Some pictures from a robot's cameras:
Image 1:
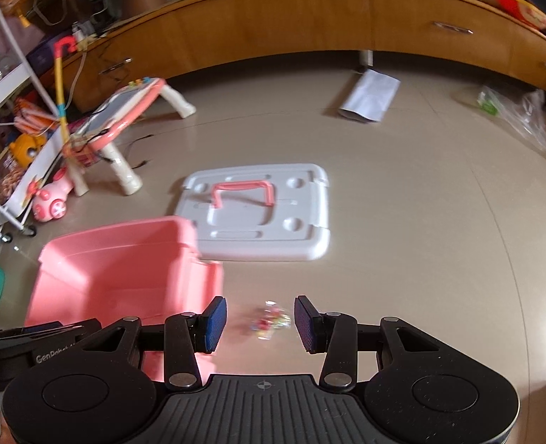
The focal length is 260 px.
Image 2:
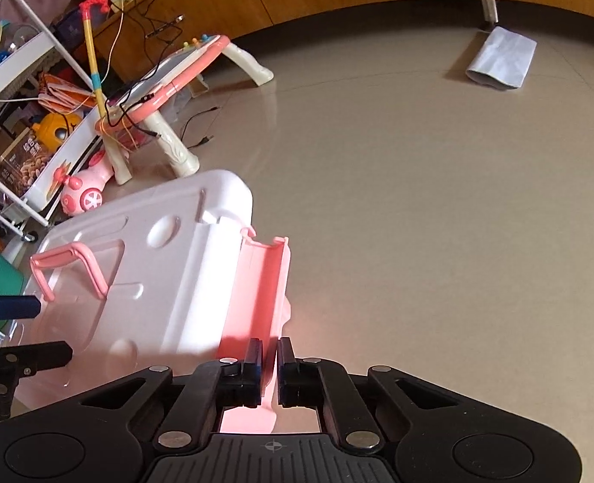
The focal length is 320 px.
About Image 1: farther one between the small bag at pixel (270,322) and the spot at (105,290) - The spot at (105,290)
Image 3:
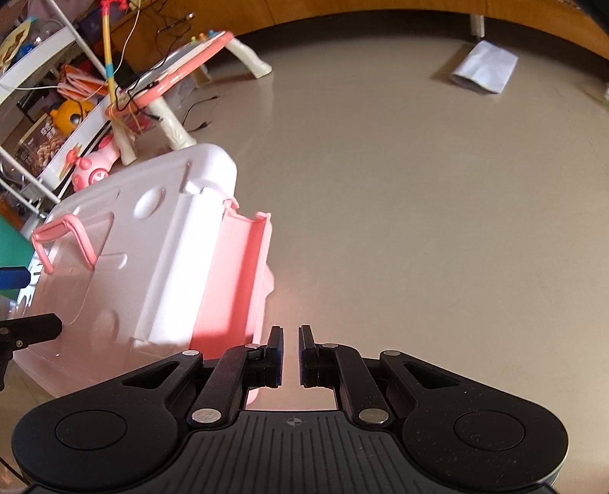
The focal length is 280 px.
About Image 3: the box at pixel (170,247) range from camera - 147 mm
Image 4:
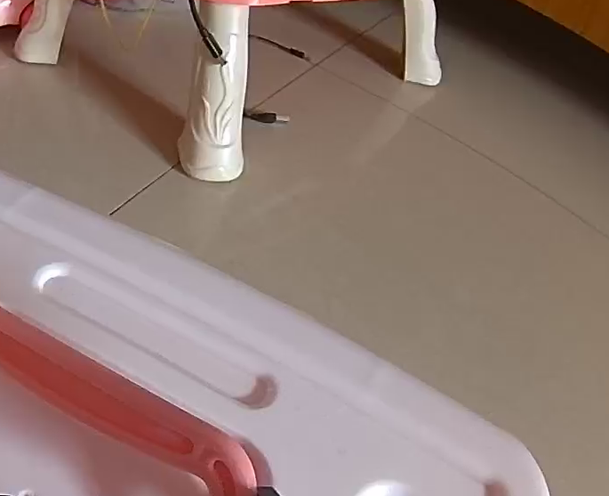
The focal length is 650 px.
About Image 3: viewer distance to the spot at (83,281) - 170 mm
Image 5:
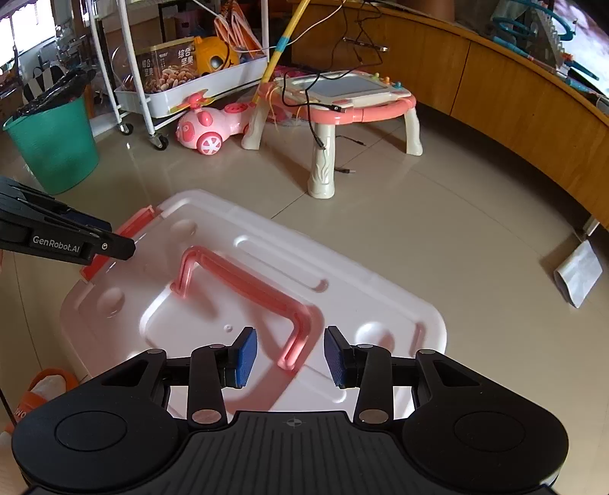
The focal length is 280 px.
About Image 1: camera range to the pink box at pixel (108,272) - 370 mm
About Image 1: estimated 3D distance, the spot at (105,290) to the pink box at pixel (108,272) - 66 mm
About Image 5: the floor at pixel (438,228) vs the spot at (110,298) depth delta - 278 mm
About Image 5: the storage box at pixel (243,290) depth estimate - 180 mm
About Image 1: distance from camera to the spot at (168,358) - 63 mm
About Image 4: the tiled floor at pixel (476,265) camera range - 525 mm
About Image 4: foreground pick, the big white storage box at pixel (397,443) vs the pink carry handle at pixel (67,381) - The pink carry handle
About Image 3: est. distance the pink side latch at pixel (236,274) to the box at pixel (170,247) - 42 mm
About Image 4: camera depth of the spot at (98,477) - 167 mm
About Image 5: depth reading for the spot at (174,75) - 521 mm
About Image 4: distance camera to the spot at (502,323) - 486 mm
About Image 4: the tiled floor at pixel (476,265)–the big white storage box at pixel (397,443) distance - 352 mm
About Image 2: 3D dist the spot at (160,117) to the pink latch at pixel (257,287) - 455 mm
